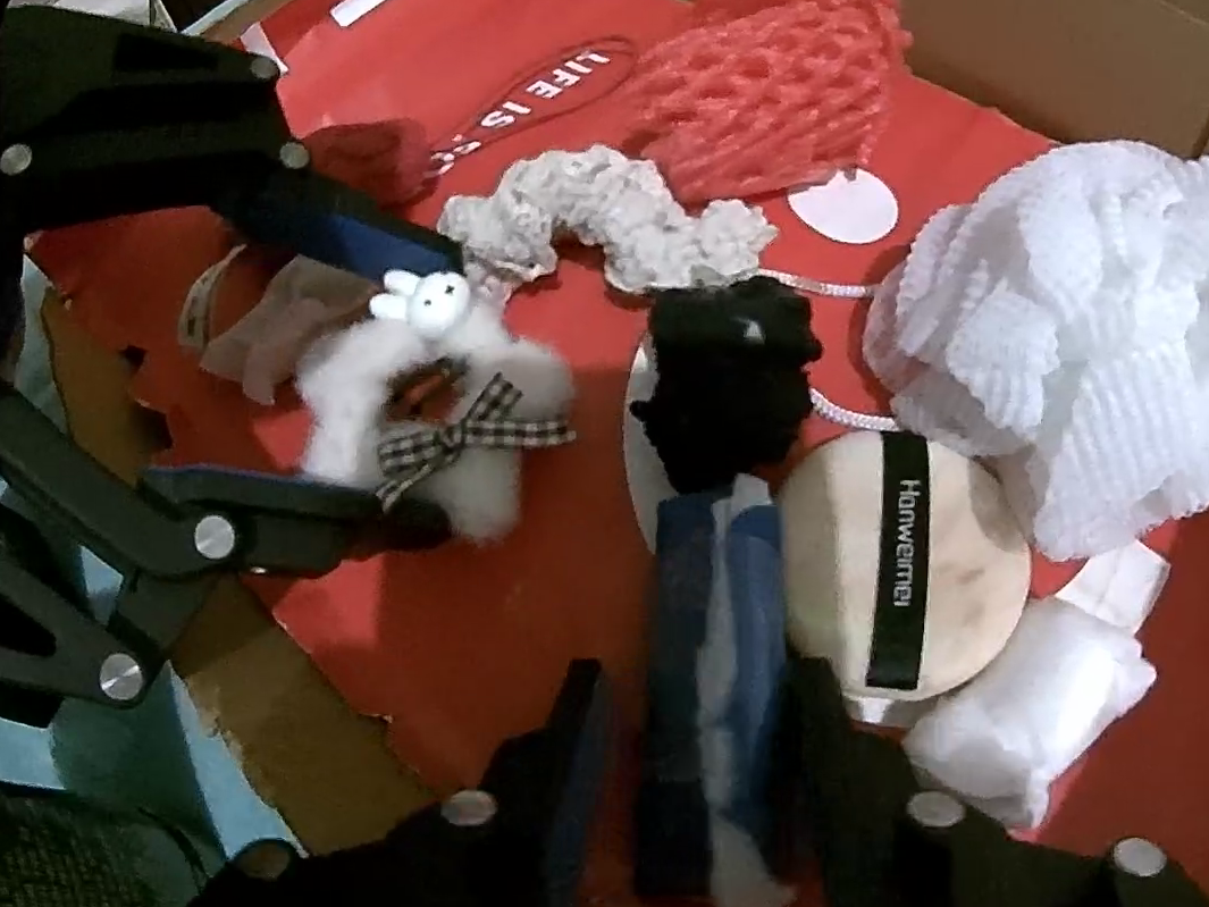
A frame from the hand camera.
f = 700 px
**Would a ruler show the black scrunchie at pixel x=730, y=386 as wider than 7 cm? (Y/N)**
N.

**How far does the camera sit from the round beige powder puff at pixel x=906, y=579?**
~12.4 cm.

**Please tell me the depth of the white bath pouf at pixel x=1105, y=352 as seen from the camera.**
~9.6 cm.

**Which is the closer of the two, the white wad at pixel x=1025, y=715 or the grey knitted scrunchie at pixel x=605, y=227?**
The white wad.

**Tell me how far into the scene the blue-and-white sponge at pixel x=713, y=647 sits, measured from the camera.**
~11.7 cm.

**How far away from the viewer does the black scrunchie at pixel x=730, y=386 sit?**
~12.5 cm.

